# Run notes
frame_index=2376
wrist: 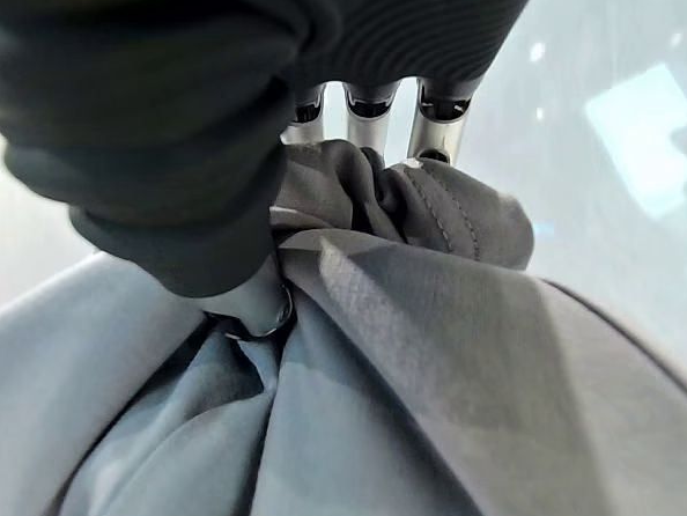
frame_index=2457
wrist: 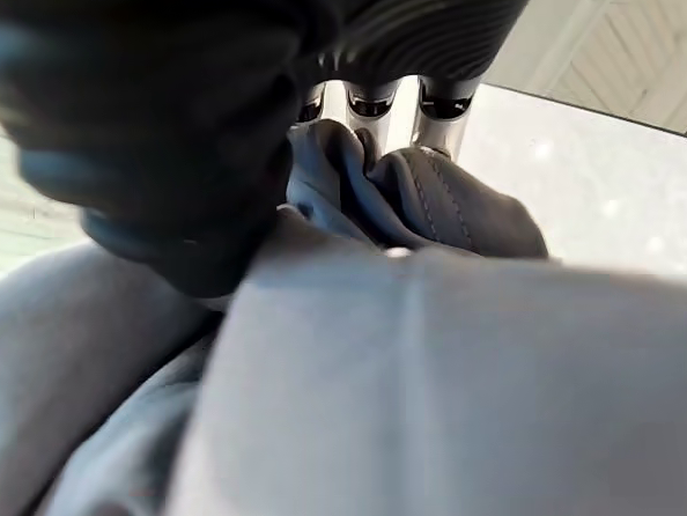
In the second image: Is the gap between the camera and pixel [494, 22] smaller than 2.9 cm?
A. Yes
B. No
B
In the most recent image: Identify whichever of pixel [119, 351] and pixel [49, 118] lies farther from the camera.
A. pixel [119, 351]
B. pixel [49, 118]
A
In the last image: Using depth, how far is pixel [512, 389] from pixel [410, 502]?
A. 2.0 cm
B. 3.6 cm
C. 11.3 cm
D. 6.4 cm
A
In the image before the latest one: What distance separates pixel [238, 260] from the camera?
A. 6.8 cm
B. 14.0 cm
A
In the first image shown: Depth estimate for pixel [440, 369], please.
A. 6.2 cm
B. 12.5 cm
A
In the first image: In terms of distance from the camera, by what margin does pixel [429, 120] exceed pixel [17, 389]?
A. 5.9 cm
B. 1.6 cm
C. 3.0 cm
A
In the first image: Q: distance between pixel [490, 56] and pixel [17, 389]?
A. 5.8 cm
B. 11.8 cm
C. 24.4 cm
B
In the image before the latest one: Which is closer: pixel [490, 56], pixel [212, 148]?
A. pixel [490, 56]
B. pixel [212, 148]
B
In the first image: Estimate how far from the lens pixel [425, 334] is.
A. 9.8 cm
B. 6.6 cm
B
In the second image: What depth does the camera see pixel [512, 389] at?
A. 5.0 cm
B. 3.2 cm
A
